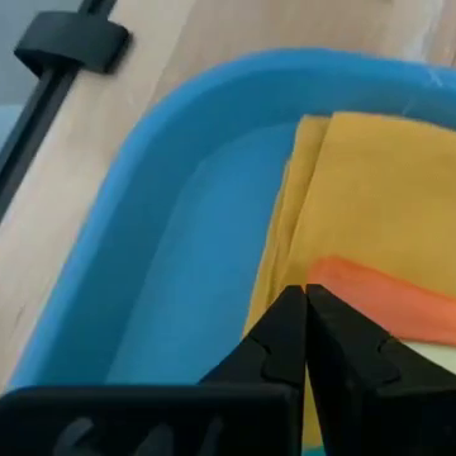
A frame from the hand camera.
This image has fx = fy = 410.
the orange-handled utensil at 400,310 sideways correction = 3 cm to the right
